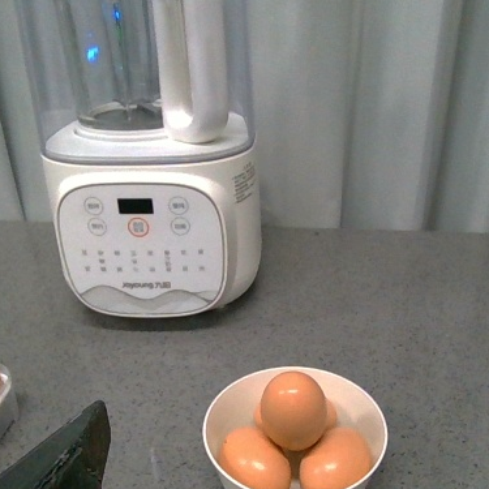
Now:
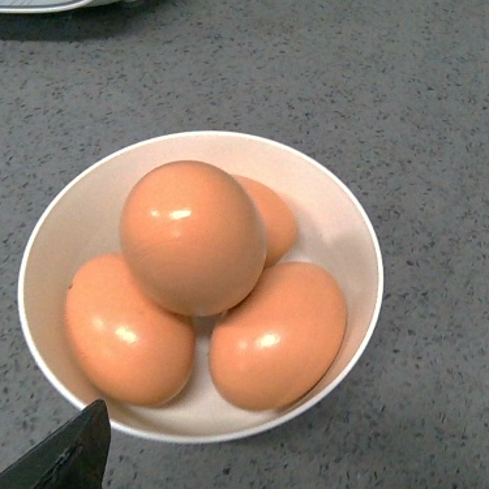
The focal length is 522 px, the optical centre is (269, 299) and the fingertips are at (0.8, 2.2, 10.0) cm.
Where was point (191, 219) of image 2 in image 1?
[298, 393]
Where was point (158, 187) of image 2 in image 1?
[281, 381]
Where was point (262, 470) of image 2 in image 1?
out of view
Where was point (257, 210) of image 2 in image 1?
[324, 396]
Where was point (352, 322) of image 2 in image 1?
[373, 453]
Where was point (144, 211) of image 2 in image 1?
[275, 392]
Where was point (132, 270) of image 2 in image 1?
[262, 427]
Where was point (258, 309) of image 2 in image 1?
[324, 446]
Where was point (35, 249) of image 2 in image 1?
[208, 423]
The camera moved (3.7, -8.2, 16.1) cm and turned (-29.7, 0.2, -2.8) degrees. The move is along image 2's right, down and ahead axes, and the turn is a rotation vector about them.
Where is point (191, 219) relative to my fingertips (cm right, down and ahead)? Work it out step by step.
Same point in image 1: (298, 393)
Lens distortion: small
Without the rotation = (298, 393) rotated by (29.7, -0.2, 2.8) degrees = (299, 116)
Shift in x = 299 - 191 = 108 px
Pixels from centre = 299 - 269 = 30 px
Depth = (focal length * move right - pixels from centre * move ahead) / shift = (522 * 3.7 - 30 * 16.1) / 108 = (1931.4 - 483) / 108 = 1448.4 / 108 = 13.4 cm
Right of the camera = (x - centre x) * depth / focal length = (191 - 269) * 13.4 / 522 = -2.0 cm
Down from the camera = (y - centre y) * depth / focal length = (219 - 299) * 13.4 / 522 = -2.1 cm
From the fingertips = (right, down, depth) - fingertips = (-2.0, -2.1, 13.4) - (0.8, 2.2, 10.0) = (-2.8, -4.3, 3.4) cm
Between the fingers? no
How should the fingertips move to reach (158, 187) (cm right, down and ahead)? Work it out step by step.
Same point in image 1: (281, 381)
Lens distortion: small
Without the rotation = (281, 381) rotated by (29.7, -0.2, 2.8) degrees = (283, 102)
Shift in x = 283 - 158 = 125 px
Pixels from centre = 283 - 269 = 14 px
Depth = (focal length * move right - pixels from centre * move ahead) / shift = (522 * 3.7 - 14 * 16.1) / 125 = (1931.4 - 225.4) / 125 = 1706 / 125 = 13.6 cm
Right of the camera = (x - centre x) * depth / focal length = (158 - 269) * 13.6 / 522 = -2.9 cm
Down from the camera = (y - centre y) * depth / focal length = (187 - 299) * 13.6 / 522 = -2.9 cm
From the fingertips = (right, down, depth) - fingertips = (-2.9, -2.9, 13.6) - (0.8, 2.2, 10.0) = (-3.7, -5.1, 3.6) cm
Between the fingers? no
